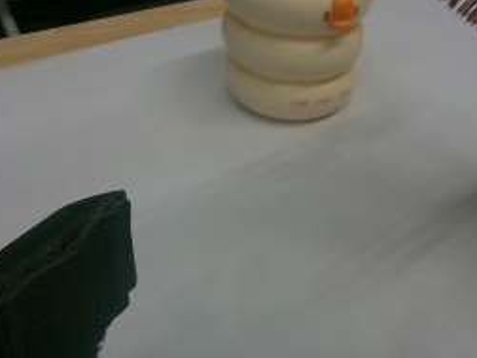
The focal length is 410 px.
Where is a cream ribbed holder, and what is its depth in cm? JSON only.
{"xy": [298, 6], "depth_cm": 24.3}
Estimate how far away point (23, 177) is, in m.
0.248
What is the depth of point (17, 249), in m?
0.065
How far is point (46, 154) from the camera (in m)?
0.264
